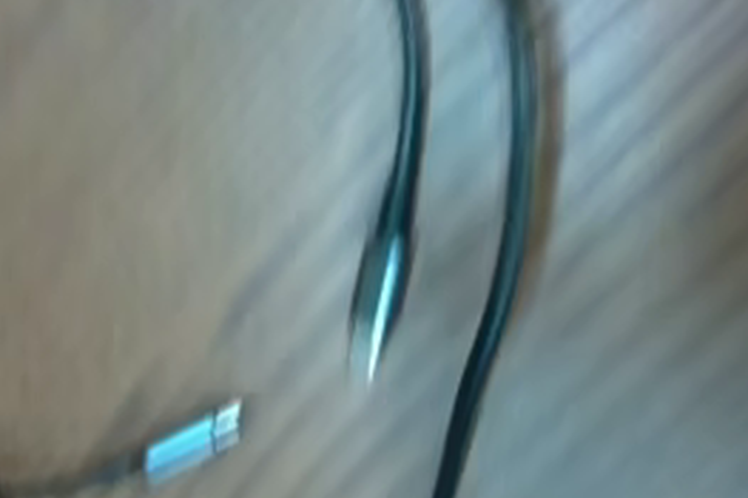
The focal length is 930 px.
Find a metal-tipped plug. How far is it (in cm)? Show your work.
Pixel: (382, 288)
Opposite edges: (361, 378), (393, 231)
Span in pixels = √((393 − 361)² + (378 − 231)²) = 150 px
True span ≈ 3.7 cm
Depth = focal length × true span ÷ span in pixels = 930 × 3.7 ÷ 150 = 22.9 cm
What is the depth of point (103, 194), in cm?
23.9
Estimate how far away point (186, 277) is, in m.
0.237
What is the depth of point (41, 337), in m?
0.257
